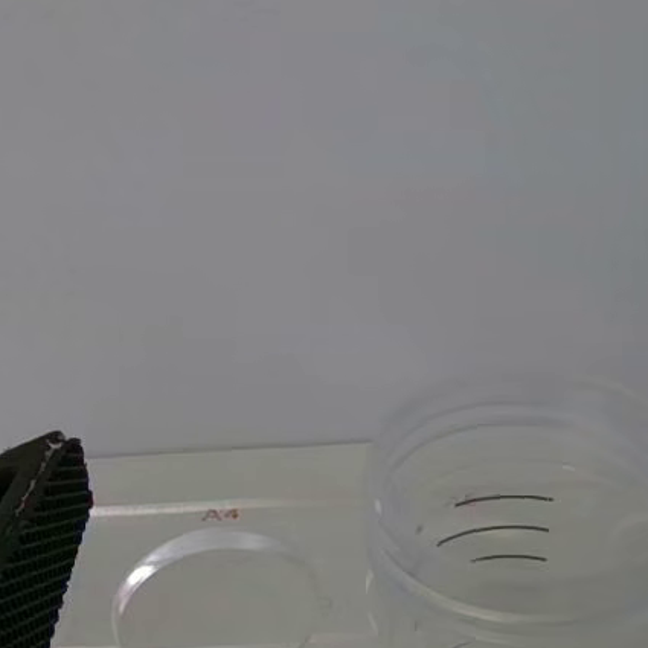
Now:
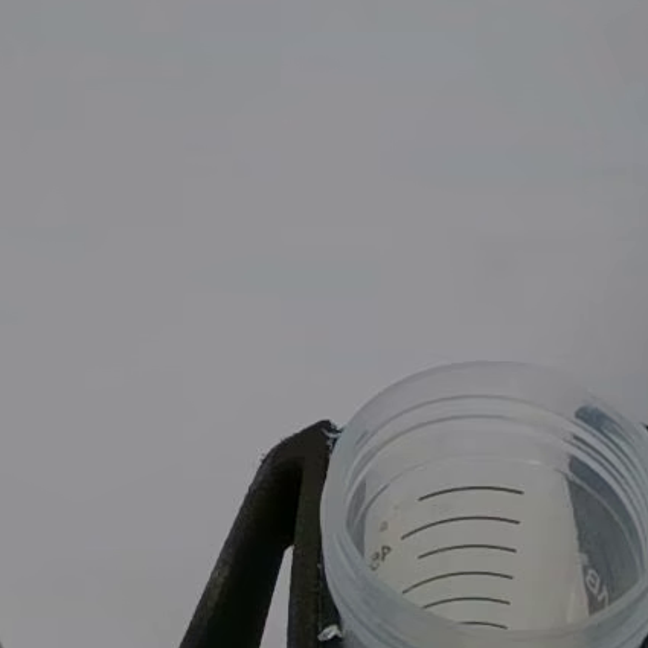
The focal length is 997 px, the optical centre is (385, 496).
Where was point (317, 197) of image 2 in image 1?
out of view
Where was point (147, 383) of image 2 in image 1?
out of view
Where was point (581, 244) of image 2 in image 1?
out of view
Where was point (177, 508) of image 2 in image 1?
[66, 94]
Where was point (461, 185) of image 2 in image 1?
out of view
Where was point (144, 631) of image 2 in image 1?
[44, 360]
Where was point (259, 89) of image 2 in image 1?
out of view
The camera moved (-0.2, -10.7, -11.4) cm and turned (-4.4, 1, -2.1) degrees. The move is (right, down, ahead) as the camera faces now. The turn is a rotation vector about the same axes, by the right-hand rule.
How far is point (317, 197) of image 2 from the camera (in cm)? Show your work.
Match in image 1: out of view, so can't triangulate
Depth ≈ 23.8 cm
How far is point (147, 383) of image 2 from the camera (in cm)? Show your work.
Match in image 1: out of view, so can't triangulate
Depth ≈ 27.7 cm
